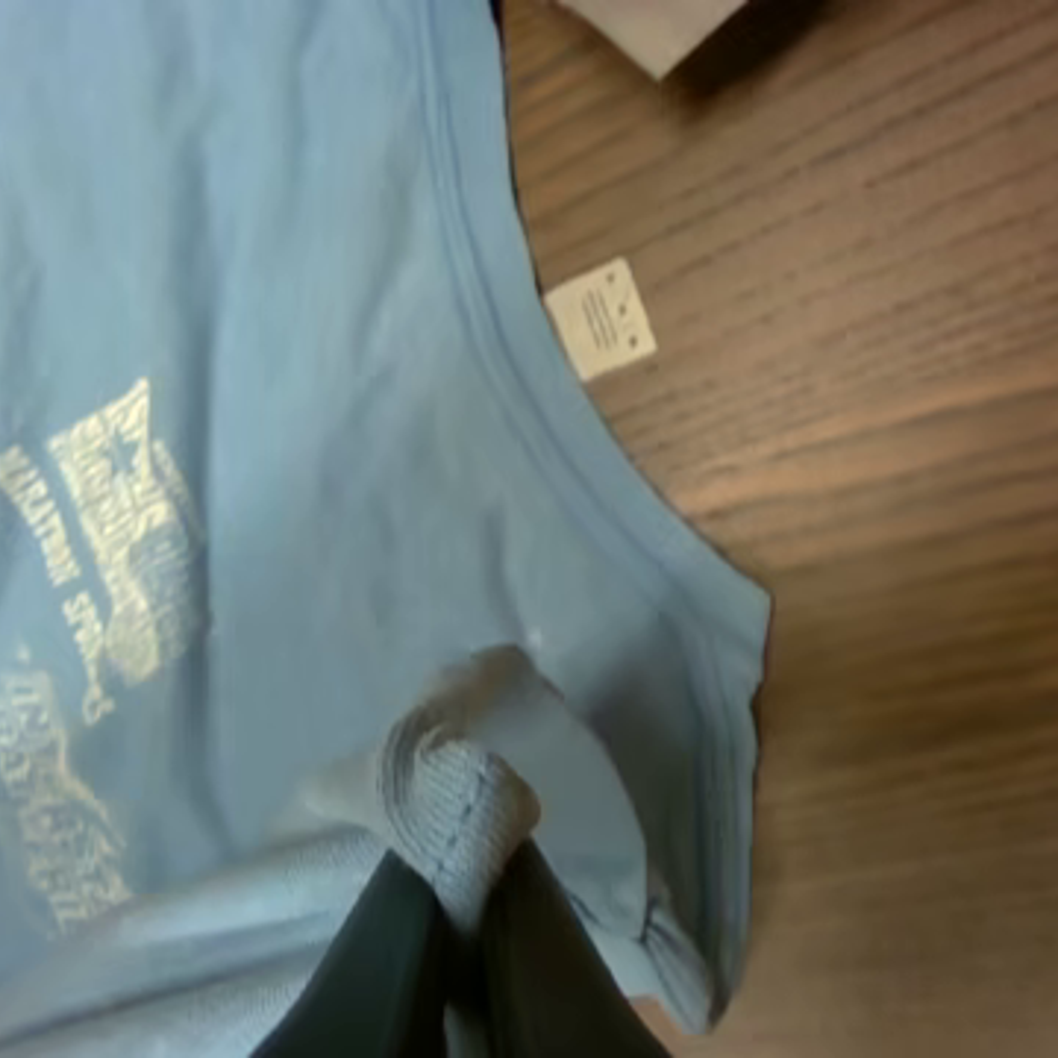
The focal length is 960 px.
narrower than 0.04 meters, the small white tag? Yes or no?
yes
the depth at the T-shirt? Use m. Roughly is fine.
0.32
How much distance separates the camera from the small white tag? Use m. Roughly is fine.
0.25
